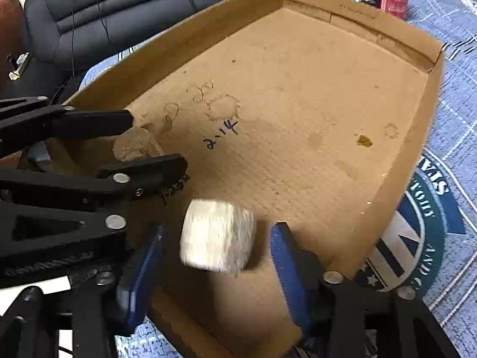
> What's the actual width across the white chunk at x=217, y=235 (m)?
approx. 0.033 m
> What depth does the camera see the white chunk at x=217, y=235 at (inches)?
approx. 4.3 in
